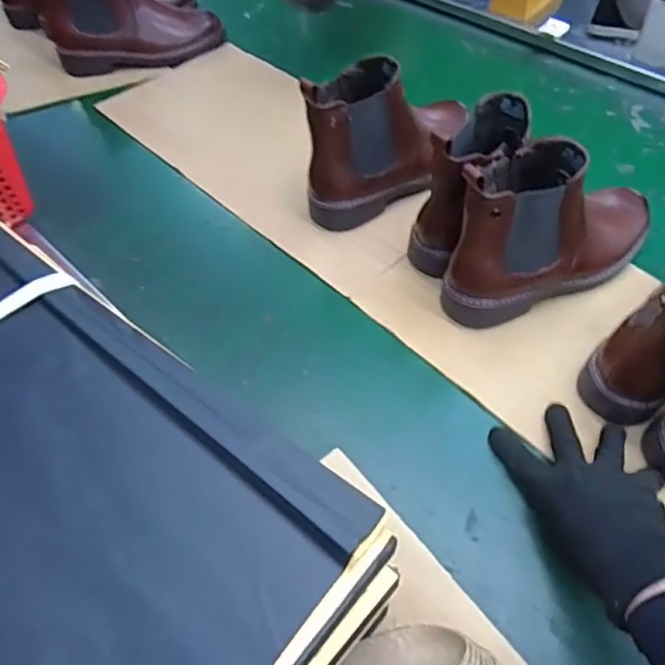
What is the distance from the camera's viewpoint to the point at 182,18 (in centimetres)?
85.2

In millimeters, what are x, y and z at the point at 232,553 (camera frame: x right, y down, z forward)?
(-48, 106, 270)

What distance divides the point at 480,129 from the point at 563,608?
0.421 m

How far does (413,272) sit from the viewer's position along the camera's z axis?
60.3cm

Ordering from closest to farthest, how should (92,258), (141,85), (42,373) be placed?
1. (42,373)
2. (92,258)
3. (141,85)

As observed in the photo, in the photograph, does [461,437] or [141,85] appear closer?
[461,437]

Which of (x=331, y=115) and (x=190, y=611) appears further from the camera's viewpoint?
(x=331, y=115)

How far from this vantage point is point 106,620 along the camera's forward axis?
0.861ft

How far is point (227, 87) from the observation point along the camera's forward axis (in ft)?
3.001

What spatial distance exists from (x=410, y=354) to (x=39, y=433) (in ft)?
1.085

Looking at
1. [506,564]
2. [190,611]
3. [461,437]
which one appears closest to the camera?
[190,611]

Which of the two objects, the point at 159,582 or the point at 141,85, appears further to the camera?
the point at 141,85

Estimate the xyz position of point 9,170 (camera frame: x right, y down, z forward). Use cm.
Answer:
(-34.1, -17.2, 58.8)

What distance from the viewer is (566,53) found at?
0.824 metres

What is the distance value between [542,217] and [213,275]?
1.123ft

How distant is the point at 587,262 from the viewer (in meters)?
0.538

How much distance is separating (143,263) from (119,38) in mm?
456

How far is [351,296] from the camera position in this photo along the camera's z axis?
58.5cm

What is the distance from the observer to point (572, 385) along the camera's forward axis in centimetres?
49.6

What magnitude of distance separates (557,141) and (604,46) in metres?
0.497

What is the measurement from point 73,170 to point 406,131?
45.8 centimetres

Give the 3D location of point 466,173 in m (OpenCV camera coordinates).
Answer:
(0.108, -0.129, 0.439)

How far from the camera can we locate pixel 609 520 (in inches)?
14.48
